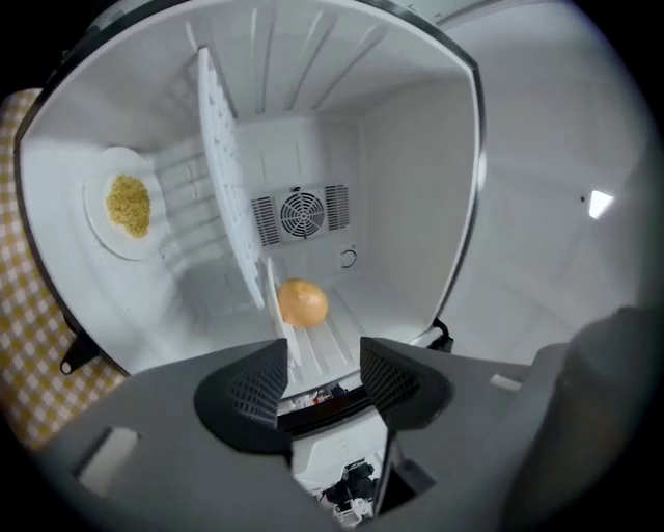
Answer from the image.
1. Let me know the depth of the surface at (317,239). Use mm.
The depth is 304 millimetres.
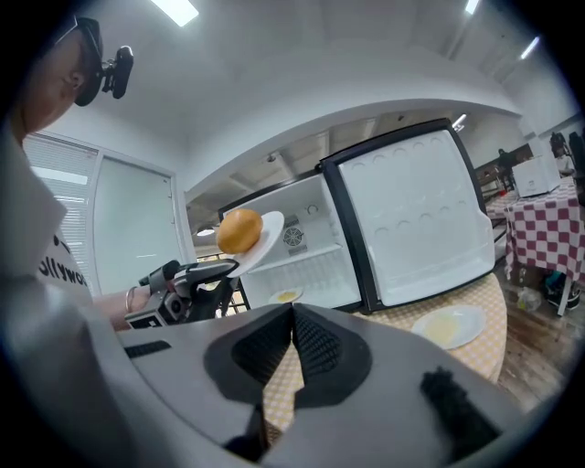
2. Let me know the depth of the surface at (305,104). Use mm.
The depth is 1205 millimetres.
